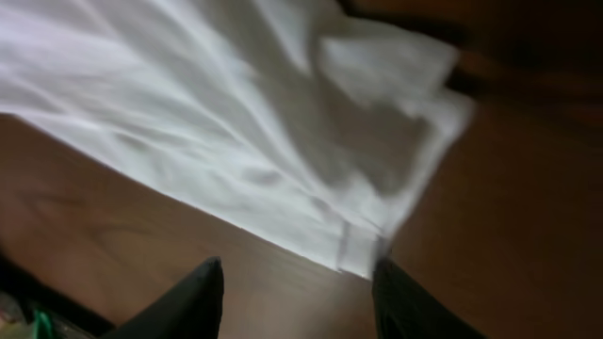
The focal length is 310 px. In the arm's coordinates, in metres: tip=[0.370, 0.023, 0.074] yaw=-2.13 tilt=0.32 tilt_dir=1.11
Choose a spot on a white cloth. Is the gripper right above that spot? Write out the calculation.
White cloth: at (268, 106)
Going straight down, the gripper lands at: (348, 168)
Gap right in the image ≈ -0.044 m
Gap up in the image ≈ 0.030 m
Image right, in the arm's axes = (cos(yaw), sin(yaw)) = (cos(-2.13), sin(-2.13)) = (-0.531, -0.848)
Image up, in the arm's axes = (-sin(yaw), cos(yaw)) = (0.848, -0.531)
Move = gap right × image right + gap up × image up = -0.044 × (-0.531, -0.848) + 0.030 × (0.848, -0.531) = (0.049, 0.021) m
New position = tip + move = (0.370, 0.023) + (0.049, 0.021) = (0.419, 0.044) m
Distance to move = √(0.049² + 0.021²) = 0.053 m
Lined up (within 0.02 m)? 0.053 ≥ 0.02, so no
